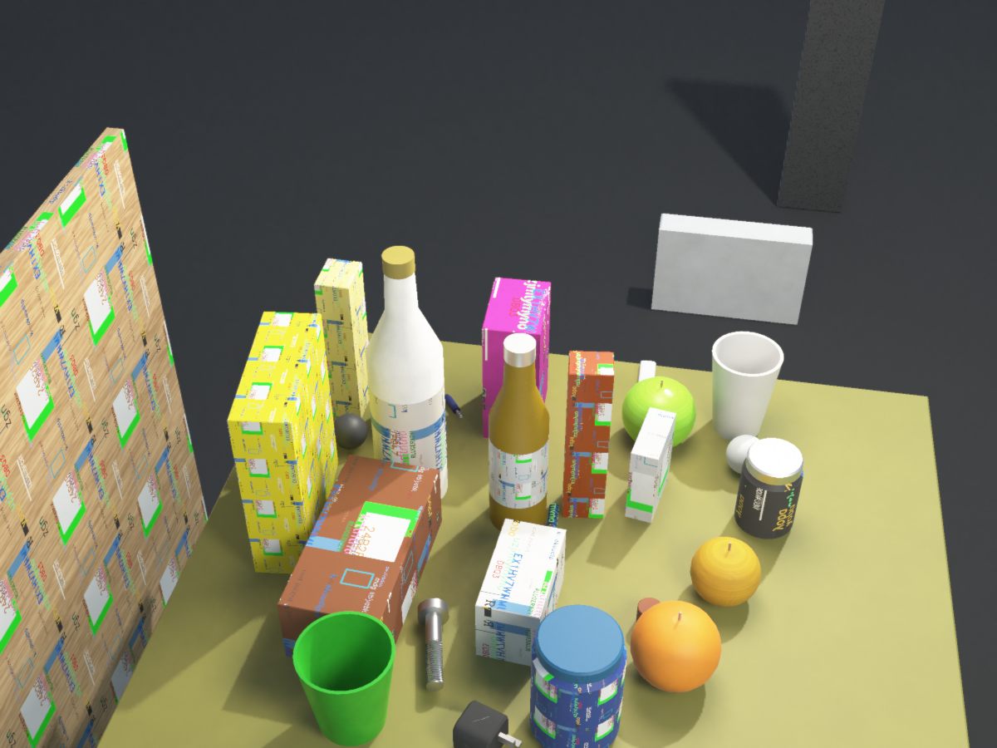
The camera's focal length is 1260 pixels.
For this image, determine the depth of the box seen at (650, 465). Approximately 1.27 metres.
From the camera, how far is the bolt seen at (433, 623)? Depth: 1.19 metres.
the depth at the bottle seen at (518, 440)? The depth is 1.22 metres.
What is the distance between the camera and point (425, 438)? Approximately 1.27 metres.
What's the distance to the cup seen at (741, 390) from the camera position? Close to 1.35 metres.
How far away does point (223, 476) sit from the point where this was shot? Estimated at 2.43 metres.
